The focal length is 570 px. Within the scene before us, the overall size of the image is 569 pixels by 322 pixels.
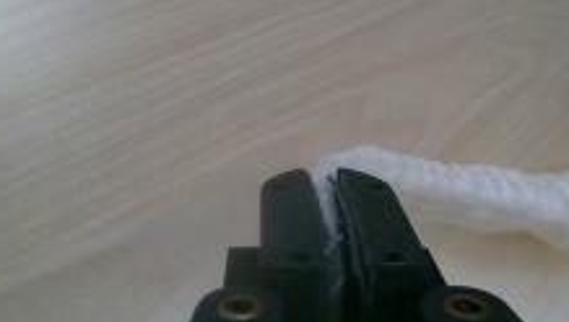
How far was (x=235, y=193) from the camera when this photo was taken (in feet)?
0.616

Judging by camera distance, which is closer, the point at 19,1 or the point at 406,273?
the point at 406,273

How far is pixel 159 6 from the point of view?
0.794ft

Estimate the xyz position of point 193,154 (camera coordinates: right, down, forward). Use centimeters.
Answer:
(-3.2, -0.2, 19.5)

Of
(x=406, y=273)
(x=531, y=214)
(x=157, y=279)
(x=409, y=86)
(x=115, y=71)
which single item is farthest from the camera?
(x=409, y=86)

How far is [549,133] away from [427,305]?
0.200 m

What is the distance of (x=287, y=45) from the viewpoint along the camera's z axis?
244mm

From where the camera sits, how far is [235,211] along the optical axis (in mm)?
183

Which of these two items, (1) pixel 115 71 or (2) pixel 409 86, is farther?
(2) pixel 409 86

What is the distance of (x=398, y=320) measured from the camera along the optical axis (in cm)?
7.4

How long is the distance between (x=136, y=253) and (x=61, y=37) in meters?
0.100

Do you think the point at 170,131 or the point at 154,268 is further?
the point at 170,131

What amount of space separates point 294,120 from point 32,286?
0.109m

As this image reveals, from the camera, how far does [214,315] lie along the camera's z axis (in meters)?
0.068

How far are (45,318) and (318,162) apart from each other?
0.104m

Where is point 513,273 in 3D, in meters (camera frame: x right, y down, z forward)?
(0.077, 0.038, 0.190)

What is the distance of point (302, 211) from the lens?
88 millimetres

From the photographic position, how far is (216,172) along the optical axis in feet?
0.628

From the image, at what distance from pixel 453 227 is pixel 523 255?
0.026 metres

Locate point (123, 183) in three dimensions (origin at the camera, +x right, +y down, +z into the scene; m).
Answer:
(-0.052, 0.007, 0.181)

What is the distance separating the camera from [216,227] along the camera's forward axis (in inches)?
7.01

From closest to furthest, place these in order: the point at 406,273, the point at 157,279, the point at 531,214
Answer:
the point at 406,273, the point at 157,279, the point at 531,214

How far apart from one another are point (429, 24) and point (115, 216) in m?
0.181
